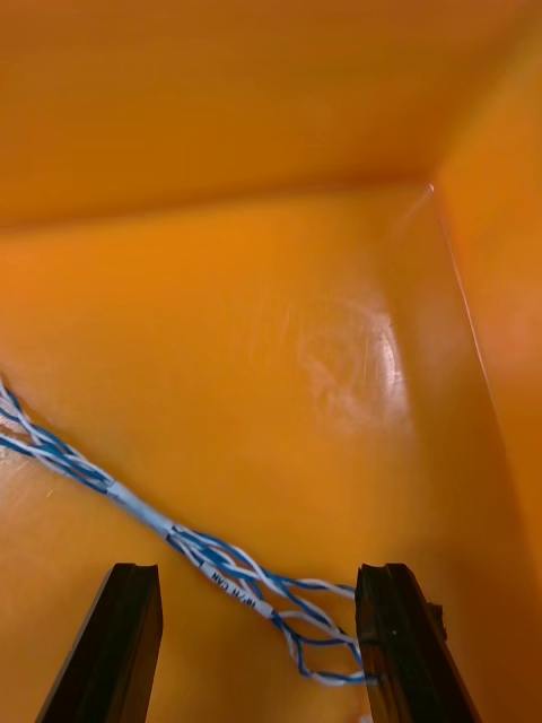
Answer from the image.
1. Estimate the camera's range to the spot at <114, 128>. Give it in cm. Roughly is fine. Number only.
10
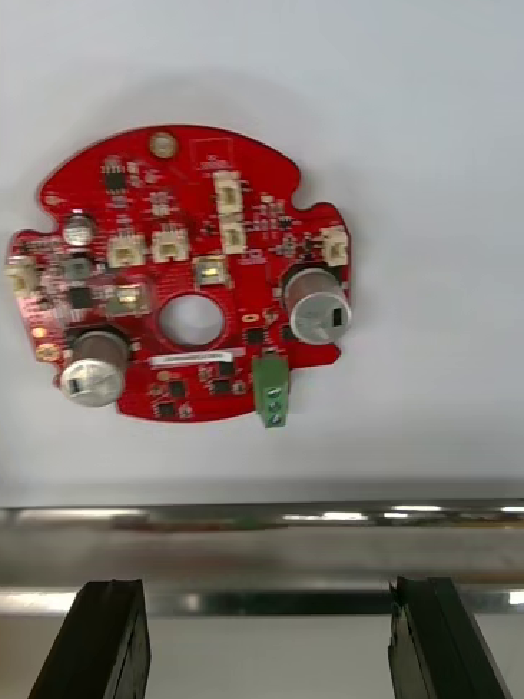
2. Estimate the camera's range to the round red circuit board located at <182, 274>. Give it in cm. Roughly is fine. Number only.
15
